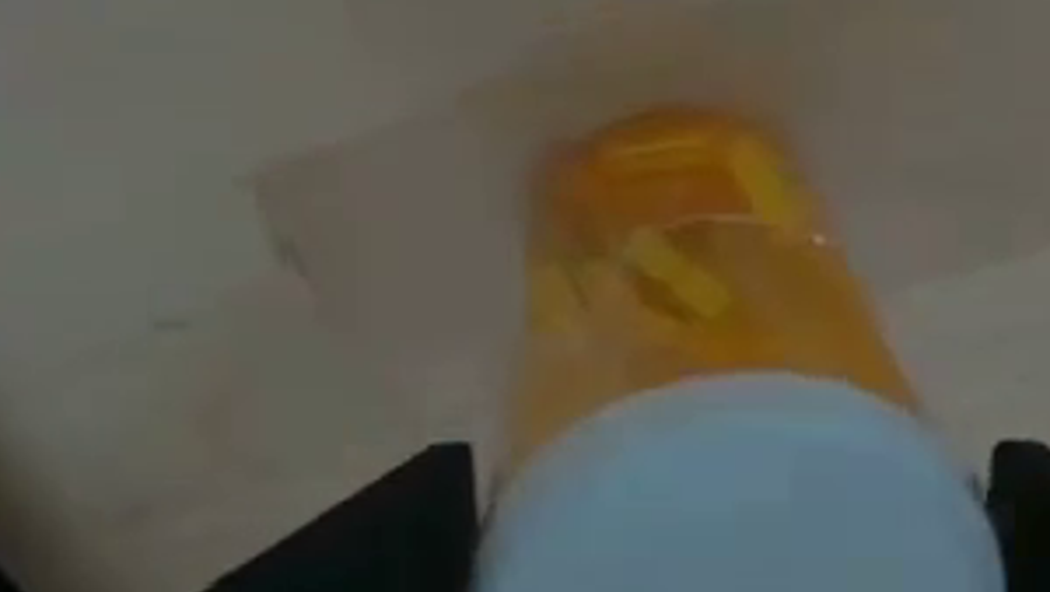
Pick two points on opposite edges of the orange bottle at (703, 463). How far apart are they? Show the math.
True size ≈ 3.6 cm
Edges: (474, 590), (894, 358)
Size in pixels = √((894 − 474)² + (590 − 358)²) = 480 px
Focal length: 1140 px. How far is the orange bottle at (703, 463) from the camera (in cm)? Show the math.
Depth = focal length × true size / size in pixels = 1140 × 3.6 / 480 = 8.6 cm
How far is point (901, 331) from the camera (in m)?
0.150
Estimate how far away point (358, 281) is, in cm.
14.2
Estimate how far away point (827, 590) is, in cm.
8.2
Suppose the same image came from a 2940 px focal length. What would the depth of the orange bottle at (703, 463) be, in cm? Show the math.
Depth = focal length × true size / size in pixels = 2940 × 3.6 / 480 = 22.1 cm
